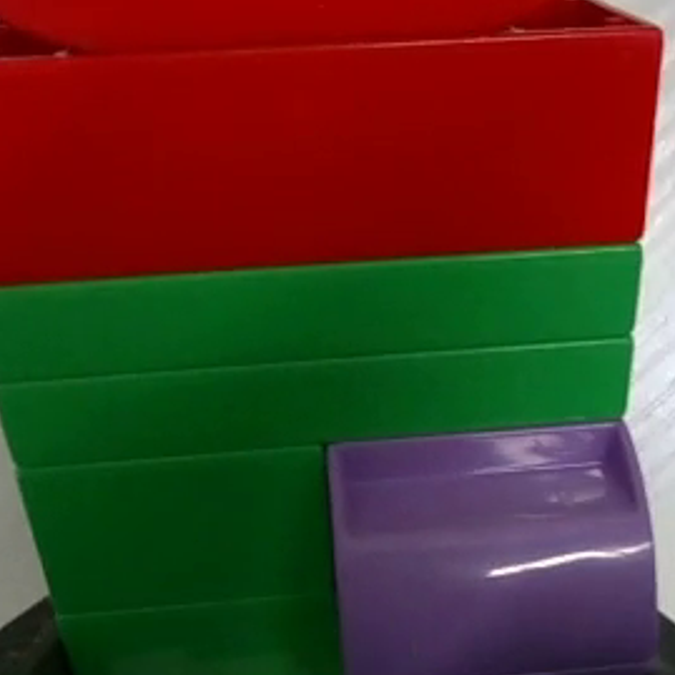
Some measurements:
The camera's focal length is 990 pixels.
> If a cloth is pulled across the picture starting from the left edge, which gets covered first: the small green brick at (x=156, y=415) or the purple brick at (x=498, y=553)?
The small green brick.
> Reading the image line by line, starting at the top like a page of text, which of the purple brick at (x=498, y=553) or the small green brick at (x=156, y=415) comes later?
The purple brick.
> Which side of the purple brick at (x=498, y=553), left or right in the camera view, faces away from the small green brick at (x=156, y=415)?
Right.
